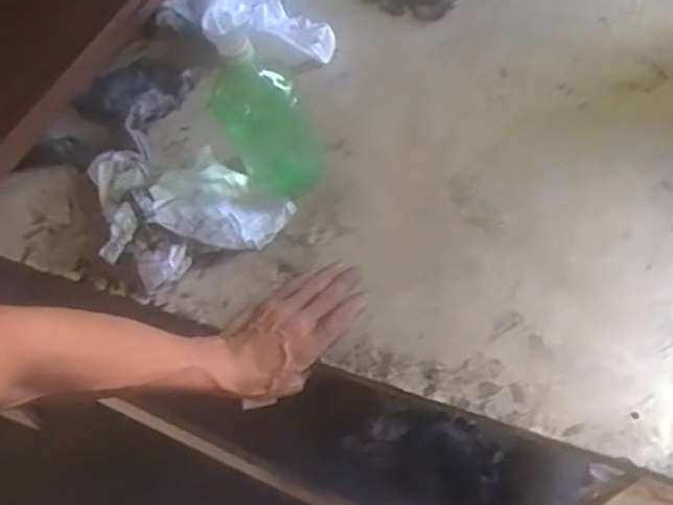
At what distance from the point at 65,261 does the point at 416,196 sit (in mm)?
390

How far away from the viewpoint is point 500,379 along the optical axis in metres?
0.649

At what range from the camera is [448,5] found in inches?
38.40

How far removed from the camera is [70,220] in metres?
0.794

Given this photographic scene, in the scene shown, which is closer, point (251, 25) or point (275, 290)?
point (275, 290)

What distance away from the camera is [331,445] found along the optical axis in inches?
54.49

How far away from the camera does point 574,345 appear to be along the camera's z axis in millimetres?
662

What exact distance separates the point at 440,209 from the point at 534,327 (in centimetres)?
17.4

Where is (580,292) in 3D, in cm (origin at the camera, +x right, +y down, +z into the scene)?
(25.2, 4.1, 69.5)

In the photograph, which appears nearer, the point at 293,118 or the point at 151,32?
the point at 293,118

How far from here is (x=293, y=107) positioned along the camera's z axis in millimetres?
708

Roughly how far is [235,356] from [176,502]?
899 mm

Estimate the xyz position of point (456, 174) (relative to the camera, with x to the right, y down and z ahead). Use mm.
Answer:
(139, -91, 797)

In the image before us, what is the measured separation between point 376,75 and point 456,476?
833mm

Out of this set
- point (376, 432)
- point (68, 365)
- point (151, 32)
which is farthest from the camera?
point (376, 432)

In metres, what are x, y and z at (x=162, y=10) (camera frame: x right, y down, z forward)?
(-0.239, -0.332, 0.977)

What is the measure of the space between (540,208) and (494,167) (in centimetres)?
7.7

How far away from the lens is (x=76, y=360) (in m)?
0.455

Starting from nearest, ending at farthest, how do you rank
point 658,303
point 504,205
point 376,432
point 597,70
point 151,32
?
point 658,303
point 504,205
point 597,70
point 151,32
point 376,432

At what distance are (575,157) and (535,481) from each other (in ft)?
2.789

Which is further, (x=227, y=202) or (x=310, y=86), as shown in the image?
(x=310, y=86)

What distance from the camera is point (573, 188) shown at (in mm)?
772

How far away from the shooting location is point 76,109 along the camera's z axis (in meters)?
0.871
